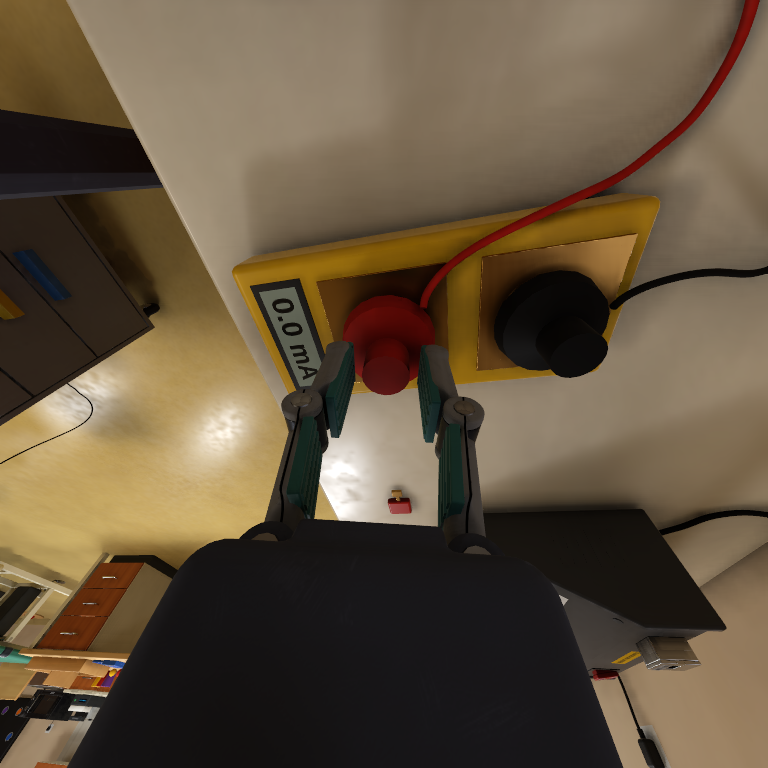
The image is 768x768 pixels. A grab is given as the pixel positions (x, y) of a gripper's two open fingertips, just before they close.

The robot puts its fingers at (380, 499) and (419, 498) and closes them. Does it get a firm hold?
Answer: Yes

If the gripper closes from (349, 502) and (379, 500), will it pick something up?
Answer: No

